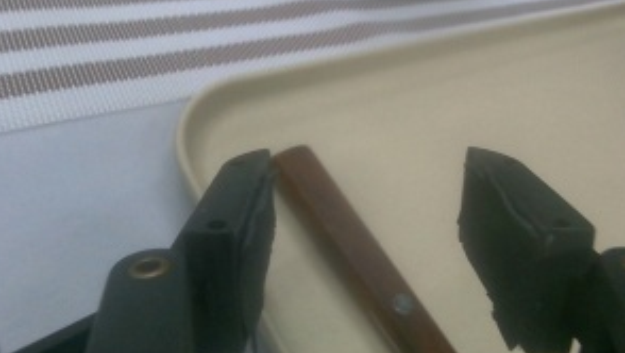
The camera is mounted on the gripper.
closest to cam between the spot at pixel (532, 307) and the handle at (373, 290)?
The spot at pixel (532, 307).
Would you say the spot at pixel (555, 286) sits under 5 cm away from the camera?
No.
distance camera the spot at pixel (502, 171)
Measure in cm. Roughly is fine.
9 cm.
Tell me the distance from the viewpoint to the spot at pixel (45, 226). Measure in cm. Roughly is fine.
13 cm.
What depth does the camera see the spot at pixel (560, 209) at, in cm? Roughly is fine.
7 cm.
Depth of the spot at pixel (409, 90) from the viewer, in cm? Roughly is fine.
20 cm.
Find the distance between the spot at pixel (555, 286) and the handle at (373, 290). Measure in cm. Roughly is fine.
7 cm.
